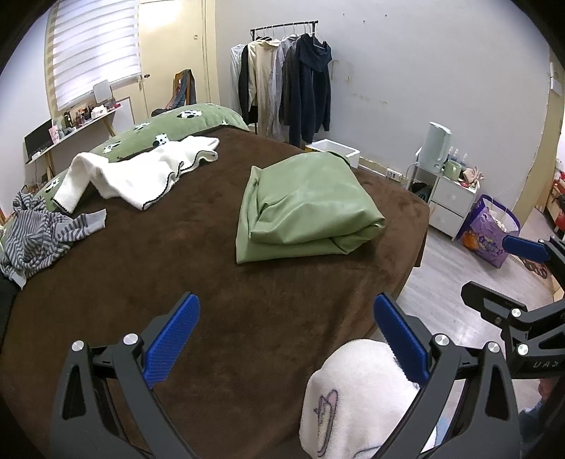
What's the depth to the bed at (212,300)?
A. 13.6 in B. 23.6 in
A. 13.6 in
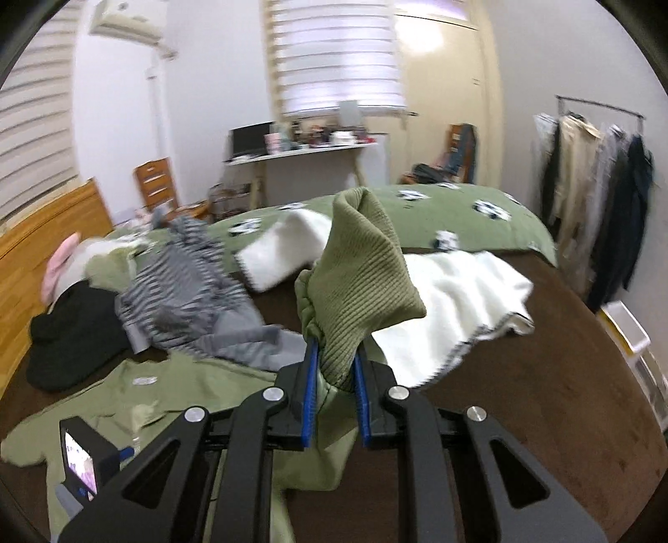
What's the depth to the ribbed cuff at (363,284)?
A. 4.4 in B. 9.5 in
A. 4.4 in
